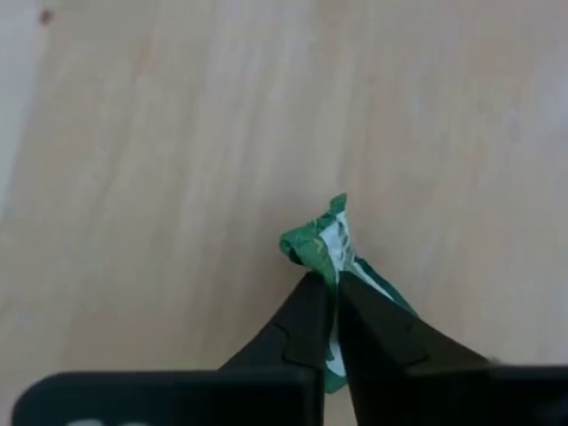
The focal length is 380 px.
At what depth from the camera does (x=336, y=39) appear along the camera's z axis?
0.425 ft

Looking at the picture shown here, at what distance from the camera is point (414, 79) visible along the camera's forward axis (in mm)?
132

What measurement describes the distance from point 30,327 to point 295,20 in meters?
0.123

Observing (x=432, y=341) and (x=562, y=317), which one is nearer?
(x=432, y=341)

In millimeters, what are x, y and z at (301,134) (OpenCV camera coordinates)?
(6, -25, 124)

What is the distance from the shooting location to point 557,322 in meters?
0.130

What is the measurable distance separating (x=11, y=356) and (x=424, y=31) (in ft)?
0.540

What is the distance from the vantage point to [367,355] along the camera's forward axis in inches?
2.93

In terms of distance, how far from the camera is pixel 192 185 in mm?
116

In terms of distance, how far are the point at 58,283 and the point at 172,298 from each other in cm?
3.1

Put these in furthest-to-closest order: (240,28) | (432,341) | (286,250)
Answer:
(240,28) > (286,250) > (432,341)

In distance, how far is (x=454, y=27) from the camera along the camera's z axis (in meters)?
0.138

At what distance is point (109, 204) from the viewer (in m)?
0.112

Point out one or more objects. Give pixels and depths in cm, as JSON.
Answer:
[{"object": "crumpled ridge", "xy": [326, 256], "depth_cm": 10.1}]

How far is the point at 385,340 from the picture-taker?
0.217 ft

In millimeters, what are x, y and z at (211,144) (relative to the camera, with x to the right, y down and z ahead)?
(-22, -21, 119)

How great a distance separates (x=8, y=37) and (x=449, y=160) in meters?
0.143
